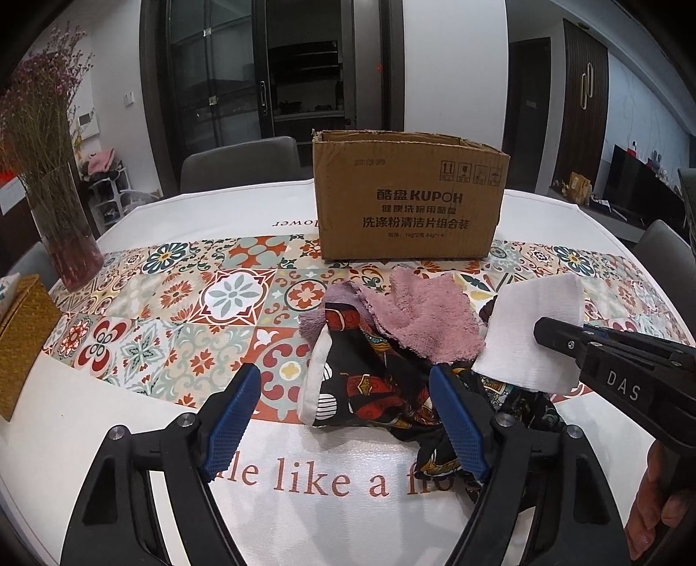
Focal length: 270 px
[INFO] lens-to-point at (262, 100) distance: 1150mm
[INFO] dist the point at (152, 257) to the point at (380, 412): 460mm
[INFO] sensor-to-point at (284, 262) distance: 349mm
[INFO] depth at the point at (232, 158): 629mm
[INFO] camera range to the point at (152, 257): 389mm
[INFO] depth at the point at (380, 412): 161mm
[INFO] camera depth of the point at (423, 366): 186mm
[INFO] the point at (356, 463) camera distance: 163mm
